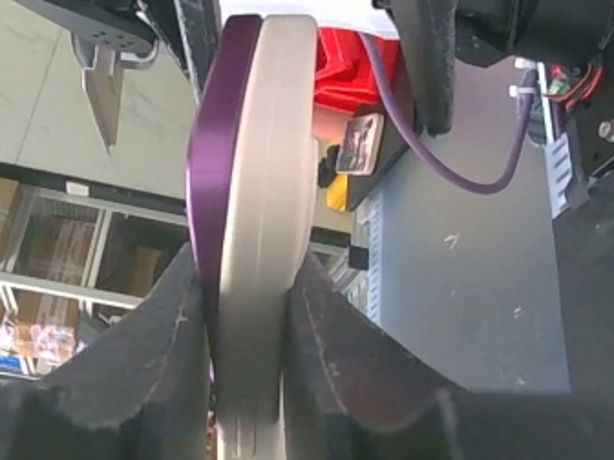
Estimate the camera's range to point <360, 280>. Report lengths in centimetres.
About 87.0 centimetres from the camera.
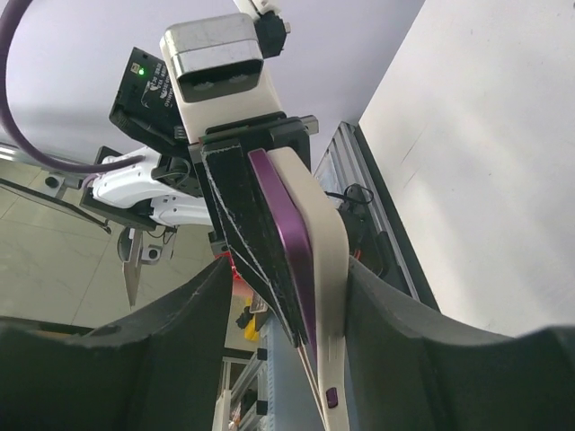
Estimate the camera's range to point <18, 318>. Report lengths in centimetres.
About 241.0 centimetres from the camera.
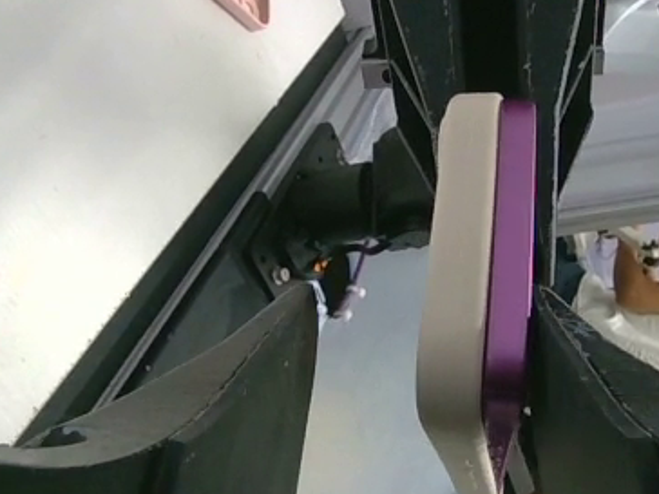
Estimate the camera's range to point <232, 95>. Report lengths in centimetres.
About 52.5 centimetres from the camera.
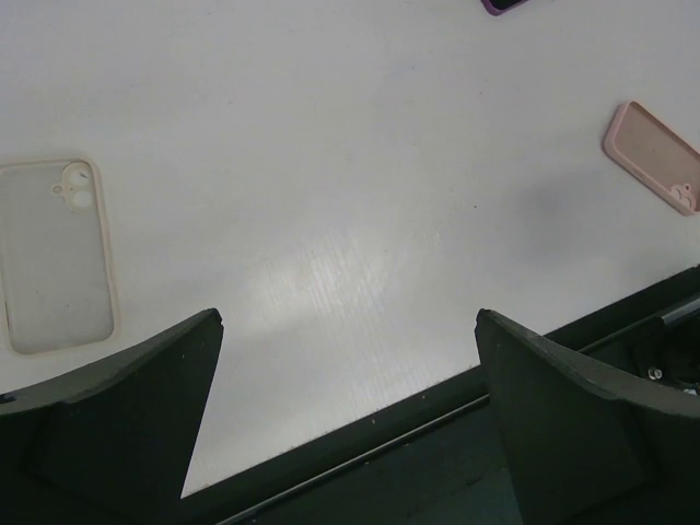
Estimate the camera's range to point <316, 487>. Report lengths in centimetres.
About 36.7 centimetres from the camera.
